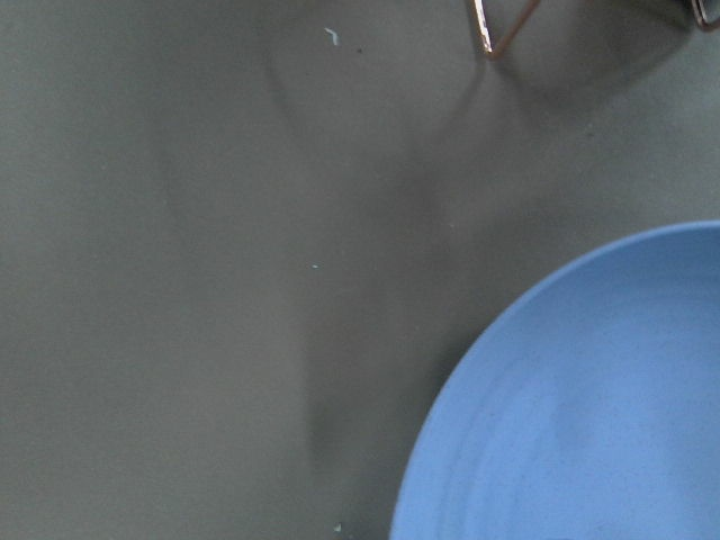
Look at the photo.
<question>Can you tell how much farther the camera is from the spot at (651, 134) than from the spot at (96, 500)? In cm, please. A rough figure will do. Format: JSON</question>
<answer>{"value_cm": 3}</answer>
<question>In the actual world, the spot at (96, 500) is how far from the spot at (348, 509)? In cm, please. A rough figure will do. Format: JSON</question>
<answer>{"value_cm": 8}</answer>
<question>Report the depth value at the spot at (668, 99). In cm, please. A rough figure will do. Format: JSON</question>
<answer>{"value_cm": 20}</answer>
